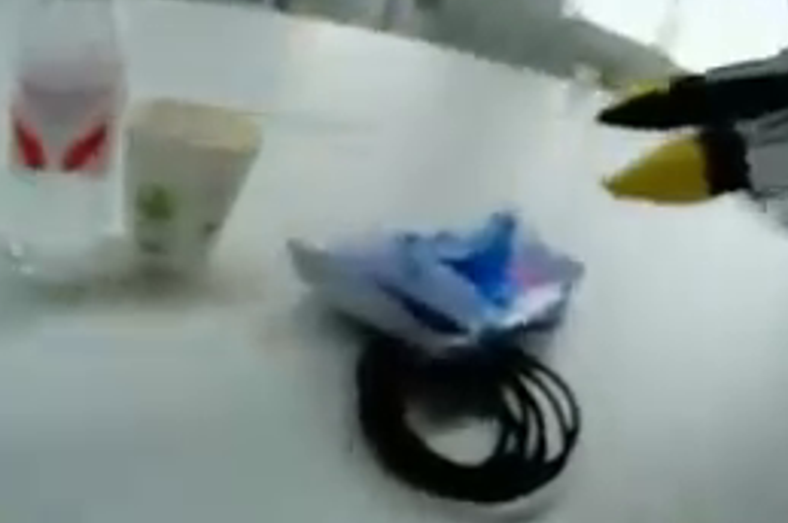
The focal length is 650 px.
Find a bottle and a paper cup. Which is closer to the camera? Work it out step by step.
Bottle: pixel (68, 86), depth: about 25.8 cm
Paper cup: pixel (190, 153), depth: about 30.3 cm
Compare the depths: 25.8 < 30.3
Closer: bottle
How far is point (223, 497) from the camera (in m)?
0.24
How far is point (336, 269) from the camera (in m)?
0.33
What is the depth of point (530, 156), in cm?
80.1
